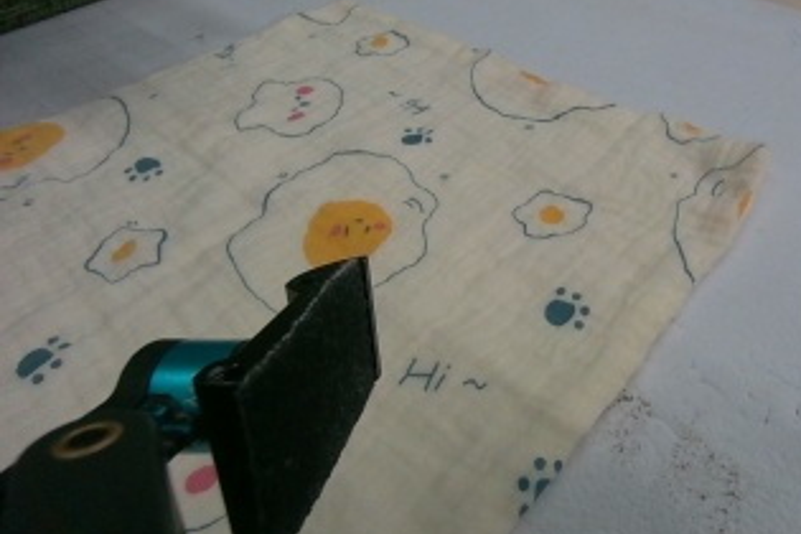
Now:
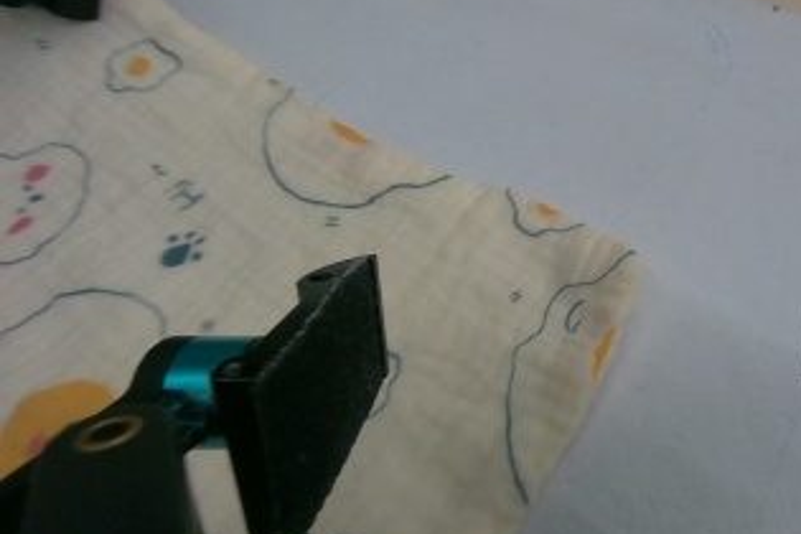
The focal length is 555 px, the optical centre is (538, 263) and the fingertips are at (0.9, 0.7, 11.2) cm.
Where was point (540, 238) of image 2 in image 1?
[687, 145]
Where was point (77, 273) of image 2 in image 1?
[344, 143]
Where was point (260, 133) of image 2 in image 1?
[468, 77]
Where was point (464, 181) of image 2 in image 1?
[625, 109]
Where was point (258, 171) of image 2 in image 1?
[468, 98]
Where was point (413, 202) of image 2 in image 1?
[589, 118]
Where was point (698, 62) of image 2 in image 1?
[786, 50]
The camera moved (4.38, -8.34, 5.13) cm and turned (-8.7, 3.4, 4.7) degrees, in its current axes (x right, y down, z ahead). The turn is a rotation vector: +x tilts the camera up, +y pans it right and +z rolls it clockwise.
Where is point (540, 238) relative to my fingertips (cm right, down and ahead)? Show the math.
Same point in image 1: (687, 145)
Lens distortion: small
Without the rotation = (687, 145) rotated by (8.7, -3.4, -4.7) degrees = (644, 45)
Disparity in y = 45 - 238 = -193 px
Pixels from centre = 45 - 263 = -218 px
Depth = (focal length * move down - pixels from centre * move ahead) / disparity = (555 * (-8.34) - (-218) * 5.13) / (-193) = (-4628.7 - (-1118.34)) / (-193) = -3510.36 / (-193) = 18.2 cm
Right of the camera = (x - centre x) * depth / focal length = (540 - 538) * 18.2 / 555 = 0.1 cm
Down from the camera = (y - centre y) * depth / focal length = (238 - 263) * 18.2 / 555 = -0.8 cm
From the fingertips = (right, down, depth) - fingertips = (0.1, -0.8, 18.2) - (0.9, 0.7, 11.2) = (-0.8, -1.5, 7.0) cm
Between the fingers? no
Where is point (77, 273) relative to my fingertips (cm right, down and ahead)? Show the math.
Same point in image 1: (344, 143)
Lens distortion: small
Without the rotation = (344, 143) rotated by (8.7, -3.4, -4.7) degrees = (283, 66)
Disparity in y = 66 - 273 = -207 px
Pixels from centre = 66 - 263 = -197 px
Depth = (focal length * move down - pixels from centre * move ahead) / disparity = (555 * (-8.34) - (-197) * 5.13) / (-207) = (-4628.7 - (-1010.61)) / (-207) = -3618.09 / (-207) = 17.5 cm
Right of the camera: about -14.7 cm
Down from the camera: about 0.3 cm
From the fingertips = (right, down, depth) - fingertips = (-14.7, 0.3, 17.5) - (0.9, 0.7, 11.2) = (-15.6, -0.4, 6.3) cm
Between the fingers? no
